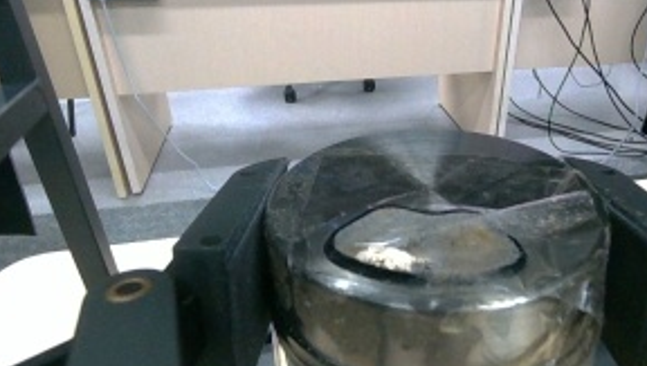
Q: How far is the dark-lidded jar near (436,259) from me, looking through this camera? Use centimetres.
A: 7.1 centimetres
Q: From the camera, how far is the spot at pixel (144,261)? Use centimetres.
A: 29.9 centimetres
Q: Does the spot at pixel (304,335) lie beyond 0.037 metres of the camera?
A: Yes
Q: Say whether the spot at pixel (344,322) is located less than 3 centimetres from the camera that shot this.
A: No
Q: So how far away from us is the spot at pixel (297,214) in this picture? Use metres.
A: 0.084 metres
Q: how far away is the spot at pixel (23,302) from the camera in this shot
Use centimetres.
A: 28.1 centimetres
